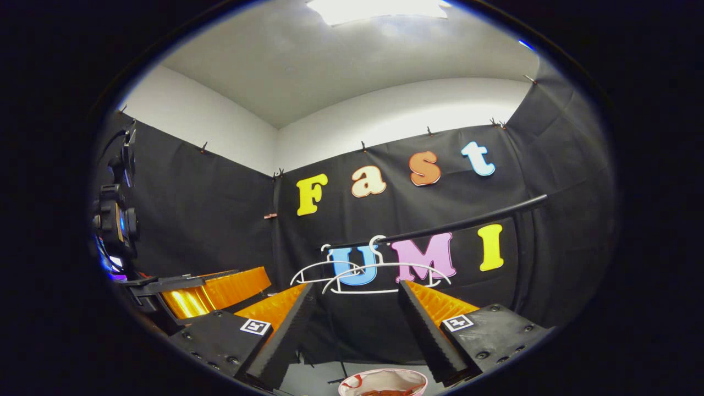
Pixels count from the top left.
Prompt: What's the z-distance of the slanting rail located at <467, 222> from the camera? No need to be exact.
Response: about 0.28 meters

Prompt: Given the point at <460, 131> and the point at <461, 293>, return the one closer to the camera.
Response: the point at <461, 293>

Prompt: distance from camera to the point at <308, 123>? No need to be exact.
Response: about 2.15 meters

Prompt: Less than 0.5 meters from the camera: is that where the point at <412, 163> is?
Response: no

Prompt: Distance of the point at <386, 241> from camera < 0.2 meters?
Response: no

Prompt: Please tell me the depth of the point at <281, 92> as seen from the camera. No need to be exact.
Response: about 1.75 meters

